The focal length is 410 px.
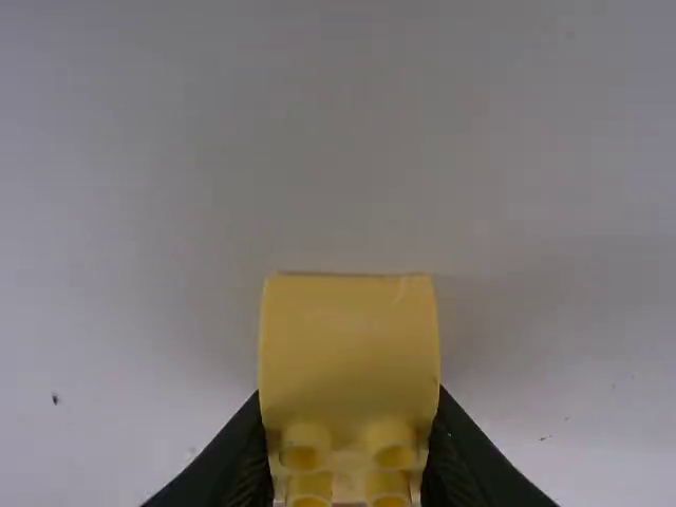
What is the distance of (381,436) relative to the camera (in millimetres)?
73

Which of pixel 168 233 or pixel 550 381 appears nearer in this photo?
pixel 168 233

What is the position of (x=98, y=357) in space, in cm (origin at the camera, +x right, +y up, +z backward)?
(-6.0, -2.4, -9.8)

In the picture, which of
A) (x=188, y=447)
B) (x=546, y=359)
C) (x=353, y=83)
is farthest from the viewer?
(x=188, y=447)

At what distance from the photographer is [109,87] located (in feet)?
0.203

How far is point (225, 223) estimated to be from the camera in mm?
76

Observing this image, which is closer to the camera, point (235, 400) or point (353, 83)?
point (353, 83)

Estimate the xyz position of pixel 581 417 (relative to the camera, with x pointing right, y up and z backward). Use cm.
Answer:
(6.3, -4.3, -11.0)

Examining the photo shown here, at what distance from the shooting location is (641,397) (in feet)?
0.343

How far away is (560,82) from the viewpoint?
6.1 cm

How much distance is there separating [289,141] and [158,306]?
0.158ft

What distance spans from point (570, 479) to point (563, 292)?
82mm

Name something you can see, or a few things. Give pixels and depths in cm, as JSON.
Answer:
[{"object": "yellow block", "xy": [349, 350], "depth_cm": 7.3}]

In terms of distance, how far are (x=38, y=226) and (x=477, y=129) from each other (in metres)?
0.081

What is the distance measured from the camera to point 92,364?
10.0 cm

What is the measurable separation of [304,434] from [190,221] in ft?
0.143

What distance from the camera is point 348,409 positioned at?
2.86 inches

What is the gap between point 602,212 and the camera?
7.3 cm
